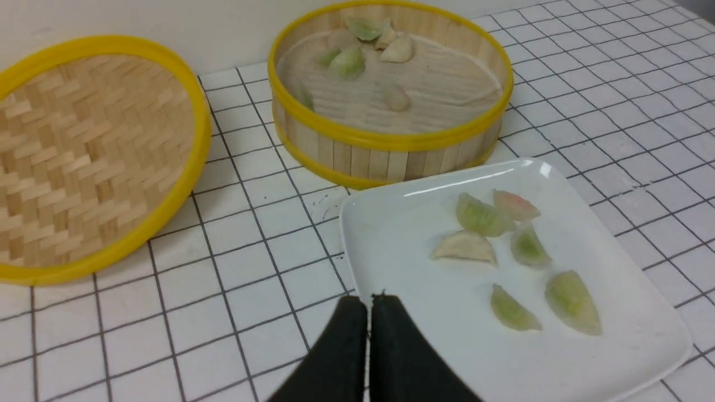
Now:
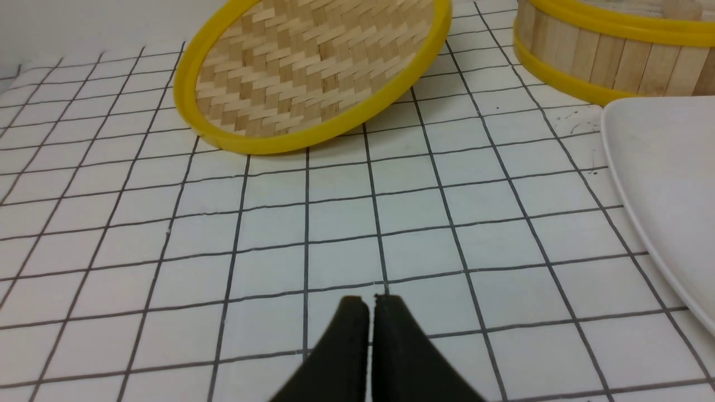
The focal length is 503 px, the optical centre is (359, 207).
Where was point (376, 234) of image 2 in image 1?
[171, 355]
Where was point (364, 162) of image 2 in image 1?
[151, 274]
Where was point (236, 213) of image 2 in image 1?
[29, 359]
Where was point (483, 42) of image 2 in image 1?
[248, 119]
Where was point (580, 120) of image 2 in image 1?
[329, 204]
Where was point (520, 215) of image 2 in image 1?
[289, 310]
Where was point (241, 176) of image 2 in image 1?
[28, 313]
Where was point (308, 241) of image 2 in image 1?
[109, 376]
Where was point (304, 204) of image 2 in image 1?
[98, 335]
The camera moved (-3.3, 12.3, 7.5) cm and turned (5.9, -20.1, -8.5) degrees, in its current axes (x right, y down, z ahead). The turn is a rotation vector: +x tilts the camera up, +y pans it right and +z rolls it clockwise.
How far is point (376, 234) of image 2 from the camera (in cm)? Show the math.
Same point in image 1: (171, 355)
Lens distortion: small
With the camera's turn undone = (171, 355) rotated by (-5.9, 20.1, 8.5) degrees = (330, 385)
Shift in y = 385 - 234 = 151 px
Pixels from centre = 385 - 207 = 178 px
Depth = (focal length · move down - pixels from centre · move ahead) / shift = (503 · 12.3 - 178 · 7.5) / 151 = (6186.9 - 1335) / 151 = 4851.9 / 151 = 32.1 cm
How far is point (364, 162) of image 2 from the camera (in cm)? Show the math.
Same point in image 1: (151, 274)
Lens distortion: small
With the camera's turn undone = (151, 274) rotated by (-5.9, 20.1, 8.5) degrees = (325, 303)
Shift in y = 303 - 162 = 141 px
Pixels from centre = 303 - 207 = 96 px
Depth = (focal length · move down - pixels from centre · move ahead) / shift = (503 · 12.3 - 96 · 7.5) / 141 = (6186.9 - 720) / 141 = 5466.9 / 141 = 38.8 cm
